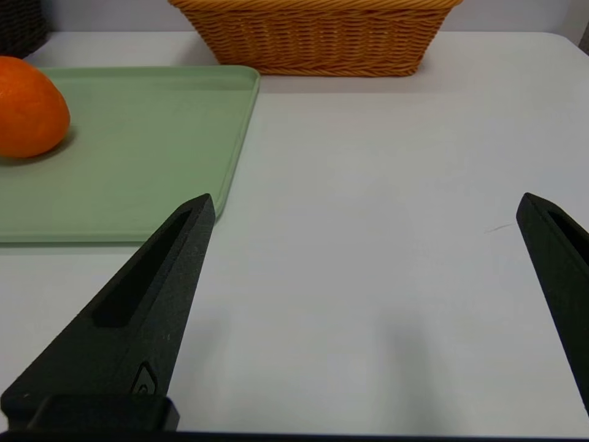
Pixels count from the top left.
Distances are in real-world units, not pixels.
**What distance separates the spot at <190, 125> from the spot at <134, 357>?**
33.2 centimetres

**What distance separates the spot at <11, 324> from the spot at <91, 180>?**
12.9 centimetres

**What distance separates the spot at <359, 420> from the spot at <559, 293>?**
11.9 centimetres

